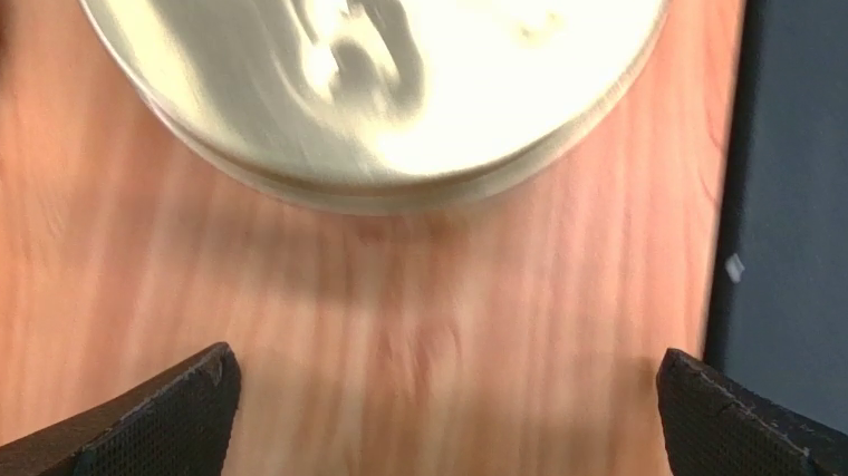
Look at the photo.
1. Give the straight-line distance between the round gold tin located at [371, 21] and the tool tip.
About 77 mm.
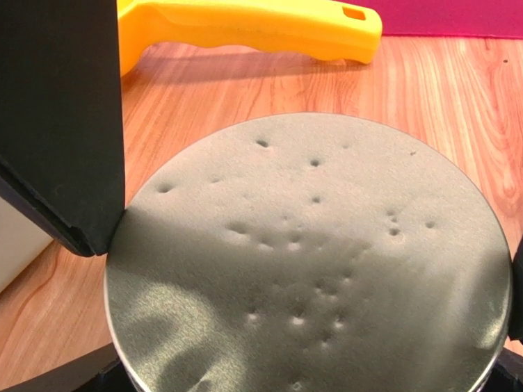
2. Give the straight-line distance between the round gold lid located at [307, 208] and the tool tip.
About 64 mm.
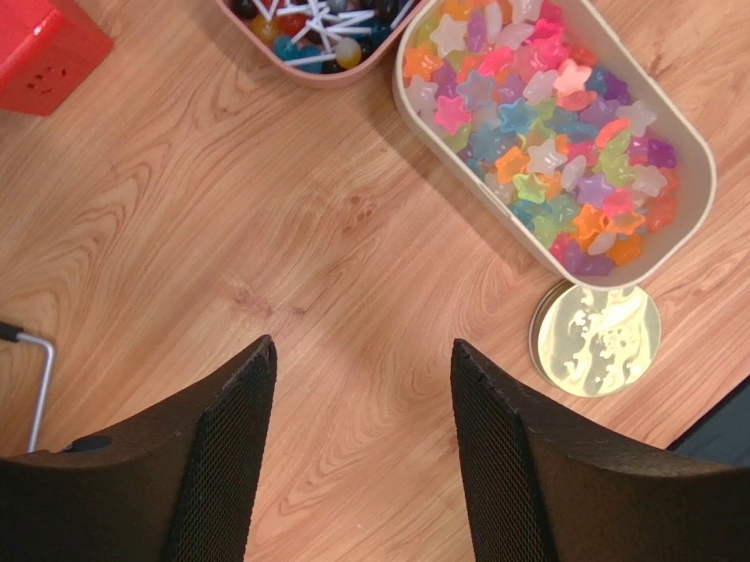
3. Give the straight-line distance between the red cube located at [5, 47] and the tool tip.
About 223 mm.
